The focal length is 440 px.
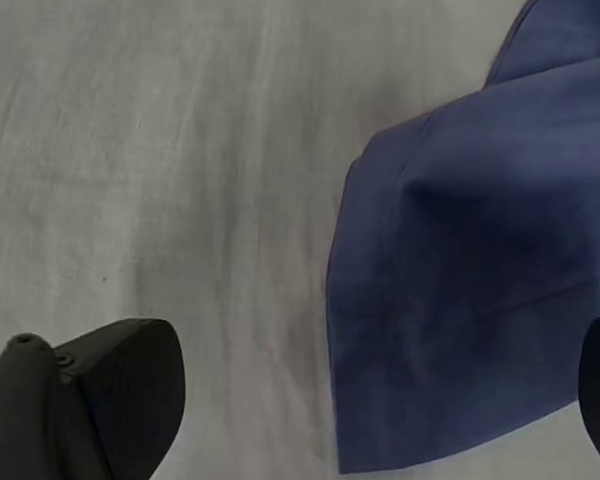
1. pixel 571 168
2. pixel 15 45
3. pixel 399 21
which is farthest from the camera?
pixel 15 45

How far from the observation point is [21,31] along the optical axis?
17.4 cm

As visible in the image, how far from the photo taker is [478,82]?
14.2cm

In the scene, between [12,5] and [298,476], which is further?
[12,5]

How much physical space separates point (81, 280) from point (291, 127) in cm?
9.3

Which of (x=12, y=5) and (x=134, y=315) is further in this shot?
(x=12, y=5)

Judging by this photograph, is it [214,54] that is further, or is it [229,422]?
[214,54]

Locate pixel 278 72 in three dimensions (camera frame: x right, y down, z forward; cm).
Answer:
(-0.9, -6.1, 15.2)

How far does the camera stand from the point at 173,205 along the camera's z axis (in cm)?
14.7

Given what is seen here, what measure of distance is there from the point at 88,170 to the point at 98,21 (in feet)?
0.237

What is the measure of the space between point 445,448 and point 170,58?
16.7 cm

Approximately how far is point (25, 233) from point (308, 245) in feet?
0.358

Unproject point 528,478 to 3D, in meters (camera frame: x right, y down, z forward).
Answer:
(0.065, 0.081, 0.116)

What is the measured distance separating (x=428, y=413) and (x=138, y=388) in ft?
0.256

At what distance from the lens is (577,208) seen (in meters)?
0.115

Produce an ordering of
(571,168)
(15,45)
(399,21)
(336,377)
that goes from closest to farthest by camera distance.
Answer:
(571,168) → (336,377) → (399,21) → (15,45)

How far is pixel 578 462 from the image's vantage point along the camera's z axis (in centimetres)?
11.4

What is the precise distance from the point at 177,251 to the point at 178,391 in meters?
0.049

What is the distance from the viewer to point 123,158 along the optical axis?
0.501 feet

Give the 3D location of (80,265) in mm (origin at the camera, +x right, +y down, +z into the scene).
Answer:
(-78, 13, 147)

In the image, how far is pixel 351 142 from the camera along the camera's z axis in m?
0.143

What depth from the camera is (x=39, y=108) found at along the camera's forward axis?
0.533 ft

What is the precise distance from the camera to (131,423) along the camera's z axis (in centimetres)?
8.5
